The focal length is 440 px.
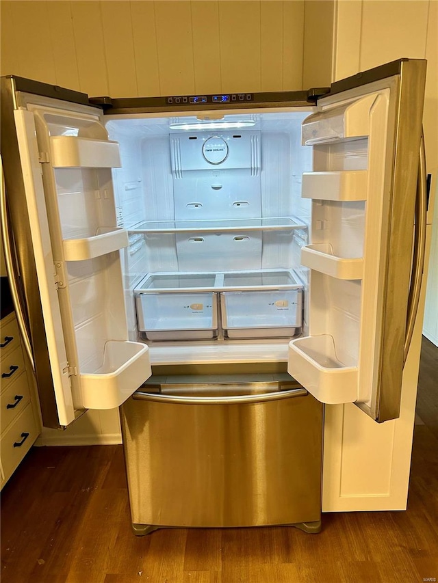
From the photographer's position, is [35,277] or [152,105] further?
[152,105]

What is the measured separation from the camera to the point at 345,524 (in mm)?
1723

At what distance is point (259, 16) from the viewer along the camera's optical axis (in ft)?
5.92

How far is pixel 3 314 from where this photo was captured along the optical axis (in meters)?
1.82

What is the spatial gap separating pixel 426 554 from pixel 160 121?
71.4 inches

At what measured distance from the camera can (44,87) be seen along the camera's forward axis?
1057mm

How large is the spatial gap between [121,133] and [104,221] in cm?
40

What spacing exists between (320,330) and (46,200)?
0.96 meters

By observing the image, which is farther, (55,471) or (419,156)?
(55,471)

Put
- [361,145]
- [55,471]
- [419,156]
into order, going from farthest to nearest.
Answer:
[55,471], [361,145], [419,156]

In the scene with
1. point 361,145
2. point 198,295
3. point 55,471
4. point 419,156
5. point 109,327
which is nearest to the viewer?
point 419,156

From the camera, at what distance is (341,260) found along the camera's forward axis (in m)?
1.12

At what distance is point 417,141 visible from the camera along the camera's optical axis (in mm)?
976

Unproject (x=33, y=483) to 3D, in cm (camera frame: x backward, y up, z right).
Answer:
(-201, -88, -85)

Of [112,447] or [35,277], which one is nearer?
[35,277]

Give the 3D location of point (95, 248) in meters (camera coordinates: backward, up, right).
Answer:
(-1.15, 0.11, -0.32)

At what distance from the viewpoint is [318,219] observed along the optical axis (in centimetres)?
143

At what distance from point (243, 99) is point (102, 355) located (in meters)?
0.93

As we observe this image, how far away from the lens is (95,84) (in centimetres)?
188

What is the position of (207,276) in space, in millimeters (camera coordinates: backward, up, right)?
(-1905, 66, -52)

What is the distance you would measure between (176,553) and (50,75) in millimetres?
2001

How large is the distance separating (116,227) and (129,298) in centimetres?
31

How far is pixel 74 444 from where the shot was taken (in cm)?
228
